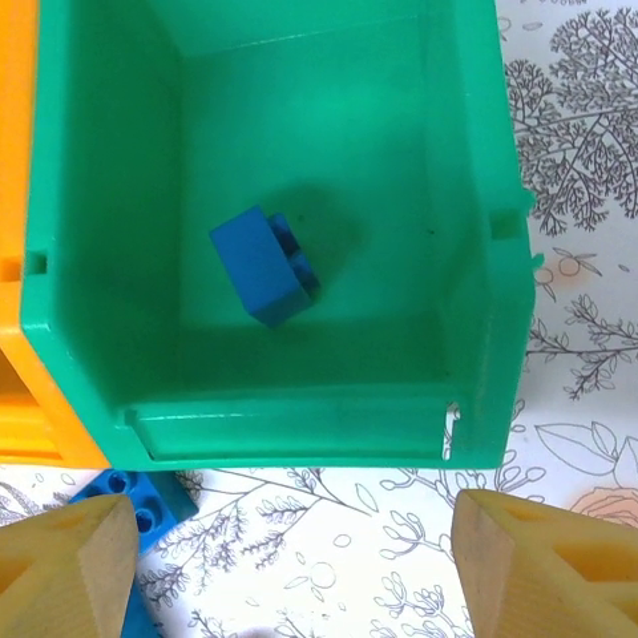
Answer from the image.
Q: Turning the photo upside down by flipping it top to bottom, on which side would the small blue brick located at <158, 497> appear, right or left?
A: left
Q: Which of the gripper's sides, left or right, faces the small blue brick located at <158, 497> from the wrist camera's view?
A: left
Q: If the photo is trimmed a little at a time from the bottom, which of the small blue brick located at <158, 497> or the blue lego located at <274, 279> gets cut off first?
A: the small blue brick
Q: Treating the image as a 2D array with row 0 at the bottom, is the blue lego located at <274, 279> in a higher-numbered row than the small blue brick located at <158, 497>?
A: yes
